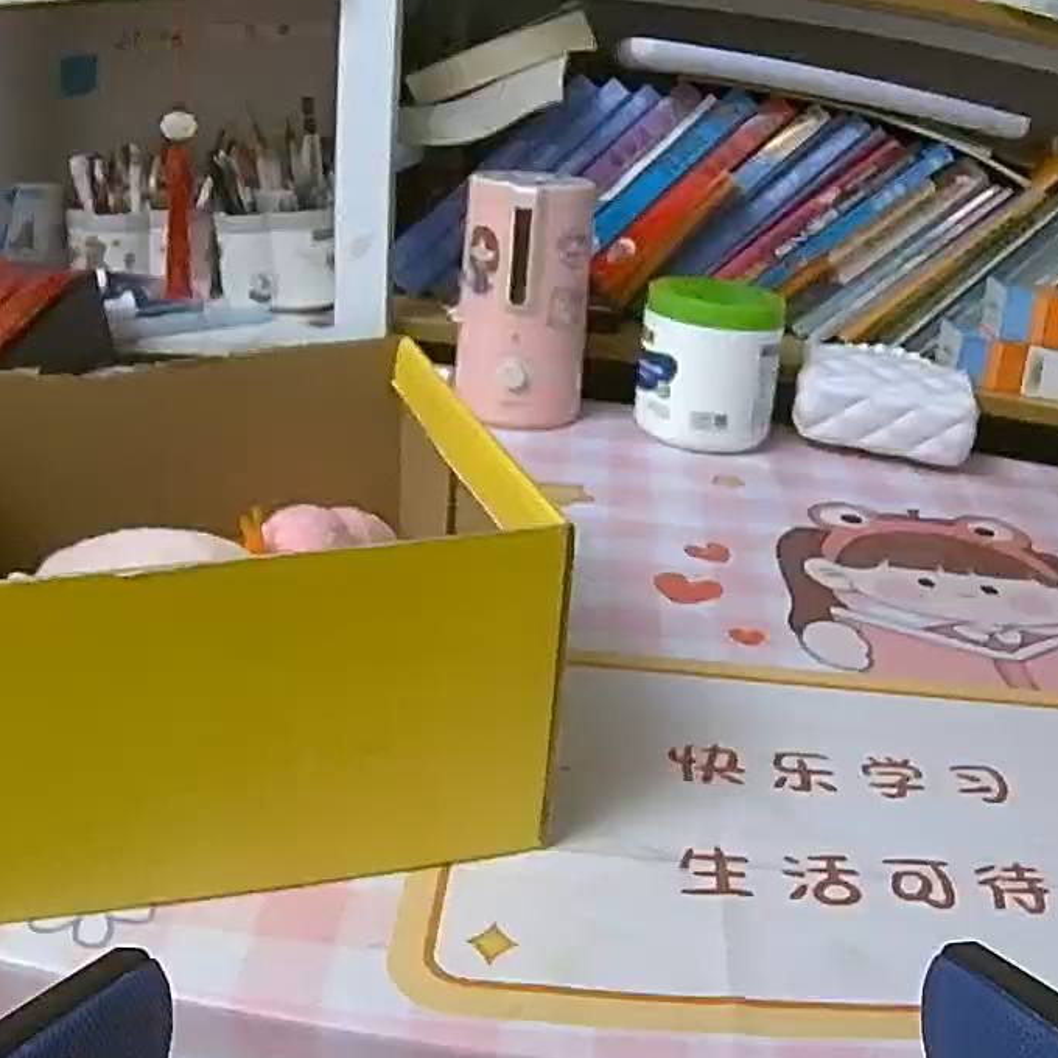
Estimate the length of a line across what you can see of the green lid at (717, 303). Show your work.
True span ≈ 9.0 cm
Edges: (648, 292), (783, 315)
Span in pixels = √((783 − 648)² + (315 − 292)²) = 137 px
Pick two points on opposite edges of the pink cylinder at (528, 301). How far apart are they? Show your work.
True span ≈ 8.5 cm
Edges: (459, 297), (586, 306)
Span in pixels = √((586 − 459)² + (306 − 297)²) = 127 px
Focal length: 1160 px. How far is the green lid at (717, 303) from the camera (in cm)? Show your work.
Distance = focal length × true span / span in pixels = 1160 × 9.0 / 137 = 76.2 cm
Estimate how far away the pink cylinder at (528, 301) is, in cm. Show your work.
Distance = focal length × true span / span in pixels = 1160 × 8.5 / 127 = 77.6 cm
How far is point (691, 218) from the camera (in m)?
0.847
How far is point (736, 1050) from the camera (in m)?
0.329
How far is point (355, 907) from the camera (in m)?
0.368
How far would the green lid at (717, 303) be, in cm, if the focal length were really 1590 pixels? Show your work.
Distance = focal length × true span / span in pixels = 1590 × 9.0 / 137 = 104.5 cm
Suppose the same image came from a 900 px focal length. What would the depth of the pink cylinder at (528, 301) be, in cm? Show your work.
Distance = focal length × true span / span in pixels = 900 × 8.5 / 127 = 60.2 cm
